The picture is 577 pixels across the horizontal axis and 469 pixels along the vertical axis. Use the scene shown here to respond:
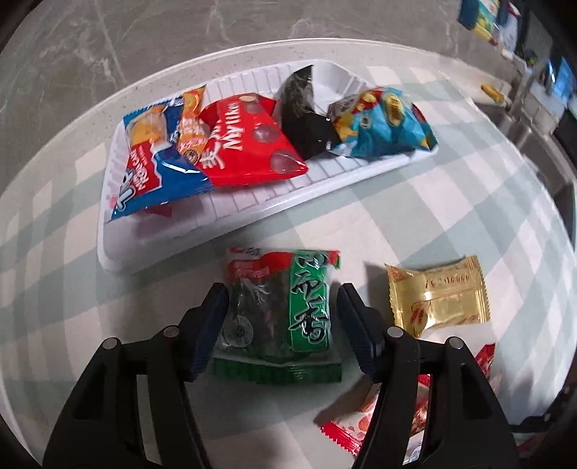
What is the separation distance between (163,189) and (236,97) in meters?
0.110

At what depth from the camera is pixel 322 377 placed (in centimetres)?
9.4

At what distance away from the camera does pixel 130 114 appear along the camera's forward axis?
0.160 meters

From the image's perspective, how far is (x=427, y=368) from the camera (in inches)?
2.28

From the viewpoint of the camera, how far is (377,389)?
3.47 inches

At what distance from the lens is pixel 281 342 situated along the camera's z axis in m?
0.100

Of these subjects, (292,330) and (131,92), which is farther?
(131,92)

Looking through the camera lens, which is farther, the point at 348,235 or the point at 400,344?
the point at 348,235

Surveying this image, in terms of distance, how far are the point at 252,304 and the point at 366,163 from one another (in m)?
0.147

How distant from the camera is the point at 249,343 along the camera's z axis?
0.102m

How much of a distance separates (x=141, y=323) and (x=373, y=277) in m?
0.149

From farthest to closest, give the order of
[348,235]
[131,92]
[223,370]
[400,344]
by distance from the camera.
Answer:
[131,92], [348,235], [223,370], [400,344]

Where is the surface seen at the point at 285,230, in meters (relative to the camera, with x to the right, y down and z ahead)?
(0.002, -0.003, 0.142)

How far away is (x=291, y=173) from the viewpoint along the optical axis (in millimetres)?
150

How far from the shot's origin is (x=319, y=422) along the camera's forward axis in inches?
3.50

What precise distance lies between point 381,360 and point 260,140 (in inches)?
5.74

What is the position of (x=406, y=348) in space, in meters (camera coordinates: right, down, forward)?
(0.044, 0.040, 0.062)

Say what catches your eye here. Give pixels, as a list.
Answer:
- gold packet (436, 299)
- white tray (252, 202)
